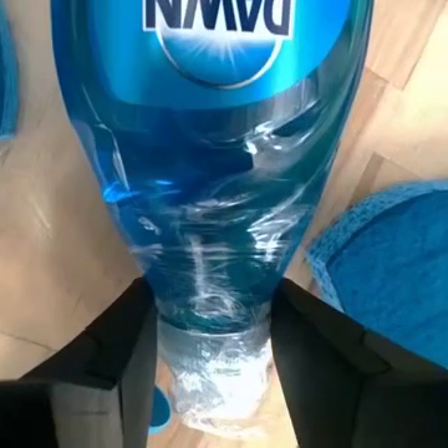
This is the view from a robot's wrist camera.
1. hmm, the blue sponge @ (441, 260)... left of my hand or right?
Right.
2. Is the gripper going to be short of the blue sponge @ (441, 260) even after moving 4.4 cm in the direction it points? (Y/N)
N.
